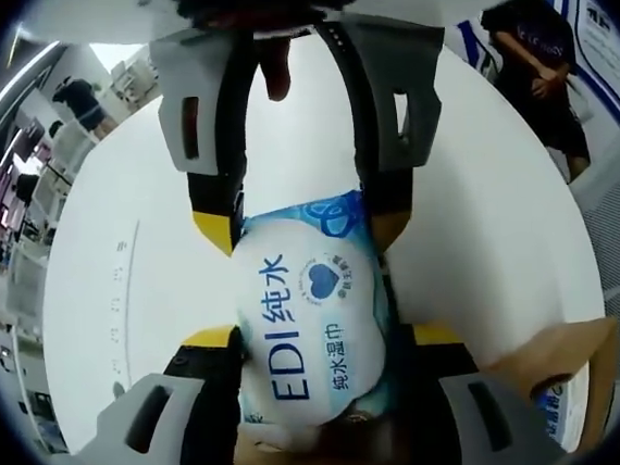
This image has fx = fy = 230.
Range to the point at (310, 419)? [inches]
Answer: 3.3
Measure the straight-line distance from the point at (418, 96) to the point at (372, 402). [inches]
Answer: 5.0
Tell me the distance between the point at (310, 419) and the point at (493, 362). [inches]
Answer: 5.7
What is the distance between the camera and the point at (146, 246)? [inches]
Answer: 9.2
